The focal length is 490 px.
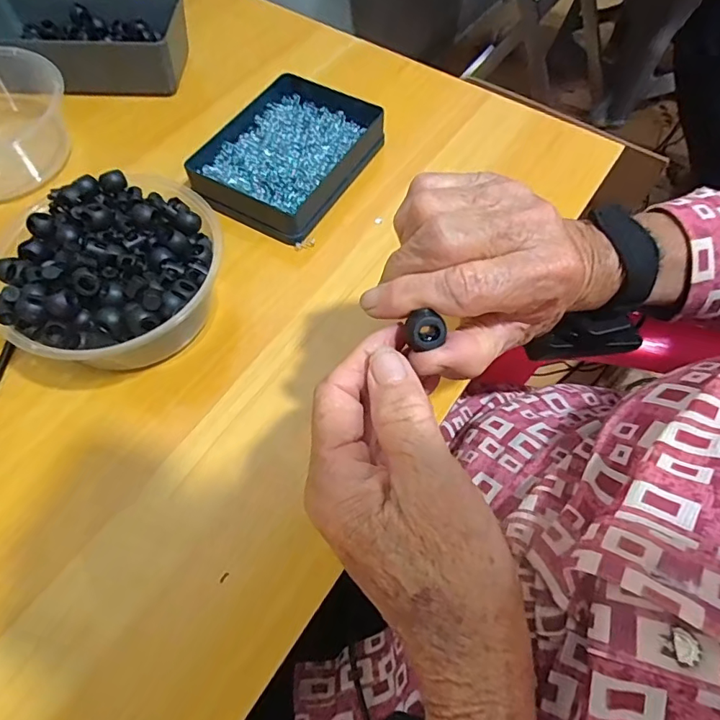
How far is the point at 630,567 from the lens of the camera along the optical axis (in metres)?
0.176

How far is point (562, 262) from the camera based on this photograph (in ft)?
0.649

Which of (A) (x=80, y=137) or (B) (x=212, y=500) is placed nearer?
(B) (x=212, y=500)

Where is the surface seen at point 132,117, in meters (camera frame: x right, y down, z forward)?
(-0.213, -0.227, 0.459)

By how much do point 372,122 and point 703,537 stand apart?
0.389 meters

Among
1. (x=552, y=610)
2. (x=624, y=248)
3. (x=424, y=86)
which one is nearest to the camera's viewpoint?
(x=552, y=610)

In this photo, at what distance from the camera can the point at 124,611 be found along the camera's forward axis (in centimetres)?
26.1

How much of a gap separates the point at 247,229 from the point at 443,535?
30.9cm

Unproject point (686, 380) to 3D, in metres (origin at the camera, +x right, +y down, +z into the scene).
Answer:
(0.167, 0.010, 0.250)

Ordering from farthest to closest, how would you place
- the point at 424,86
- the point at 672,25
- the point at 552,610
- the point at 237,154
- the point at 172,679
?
the point at 672,25 → the point at 424,86 → the point at 237,154 → the point at 172,679 → the point at 552,610

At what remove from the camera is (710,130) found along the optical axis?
34.22 inches

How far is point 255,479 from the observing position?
30.2 cm

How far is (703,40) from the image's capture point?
0.714 meters

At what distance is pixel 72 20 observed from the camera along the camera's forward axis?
47.3 centimetres

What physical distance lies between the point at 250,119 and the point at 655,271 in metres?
0.342

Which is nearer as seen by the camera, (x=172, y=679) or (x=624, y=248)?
(x=172, y=679)

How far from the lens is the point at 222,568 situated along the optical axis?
27.5 centimetres

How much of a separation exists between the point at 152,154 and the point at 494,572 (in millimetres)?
463

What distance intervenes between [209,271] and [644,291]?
26.4cm

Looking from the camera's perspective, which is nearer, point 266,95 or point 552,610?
point 552,610

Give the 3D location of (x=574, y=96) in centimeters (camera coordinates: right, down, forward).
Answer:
(54.9, -67.2, 125.1)

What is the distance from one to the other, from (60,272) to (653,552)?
33.2 cm

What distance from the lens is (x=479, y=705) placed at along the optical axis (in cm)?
15.1
